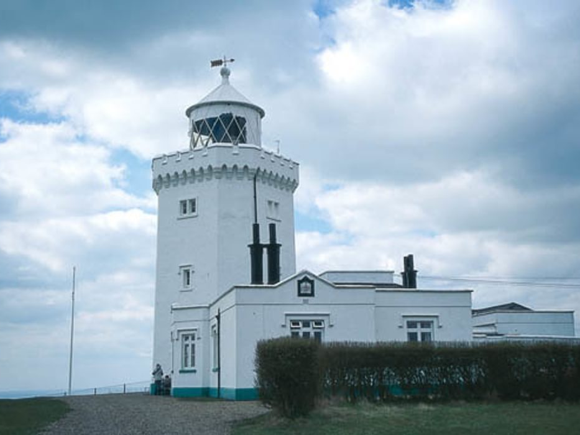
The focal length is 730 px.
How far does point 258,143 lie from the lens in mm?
39081

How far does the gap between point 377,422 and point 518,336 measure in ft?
77.4

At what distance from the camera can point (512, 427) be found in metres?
15.0

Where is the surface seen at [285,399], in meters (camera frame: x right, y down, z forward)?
(-0.12, 4.22, 16.88)

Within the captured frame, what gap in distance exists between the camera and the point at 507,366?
68.6ft

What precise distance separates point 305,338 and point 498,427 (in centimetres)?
493

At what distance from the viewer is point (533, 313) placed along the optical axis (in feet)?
147

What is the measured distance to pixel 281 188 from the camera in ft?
125

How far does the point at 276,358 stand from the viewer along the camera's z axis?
56.0 feet

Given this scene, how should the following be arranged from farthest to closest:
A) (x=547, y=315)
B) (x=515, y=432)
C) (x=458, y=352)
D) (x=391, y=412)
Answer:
(x=547, y=315) → (x=458, y=352) → (x=391, y=412) → (x=515, y=432)

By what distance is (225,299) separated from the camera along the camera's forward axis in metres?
29.5

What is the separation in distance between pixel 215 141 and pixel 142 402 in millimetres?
15692

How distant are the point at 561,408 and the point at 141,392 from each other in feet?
84.4

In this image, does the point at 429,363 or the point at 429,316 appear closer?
the point at 429,363

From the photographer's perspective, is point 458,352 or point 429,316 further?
point 429,316

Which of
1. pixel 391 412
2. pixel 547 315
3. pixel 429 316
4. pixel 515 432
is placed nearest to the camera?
pixel 515 432

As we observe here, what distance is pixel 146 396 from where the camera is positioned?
32.5 metres

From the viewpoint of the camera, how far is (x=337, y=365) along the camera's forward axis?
2013cm

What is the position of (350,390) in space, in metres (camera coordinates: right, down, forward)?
(1.68, 4.84, 20.31)

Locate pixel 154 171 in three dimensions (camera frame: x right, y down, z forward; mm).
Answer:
(-7064, -2414, 38009)

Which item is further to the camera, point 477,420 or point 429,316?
point 429,316

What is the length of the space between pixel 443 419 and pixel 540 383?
560 centimetres

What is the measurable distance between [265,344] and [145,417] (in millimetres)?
4234
